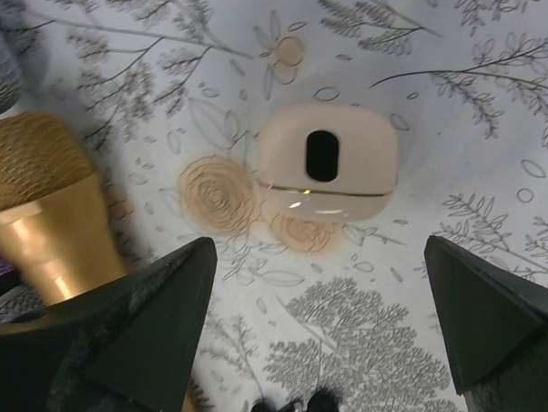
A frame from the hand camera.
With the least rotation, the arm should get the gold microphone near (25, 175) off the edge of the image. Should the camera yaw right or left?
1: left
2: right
2
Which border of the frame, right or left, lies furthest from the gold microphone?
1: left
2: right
2
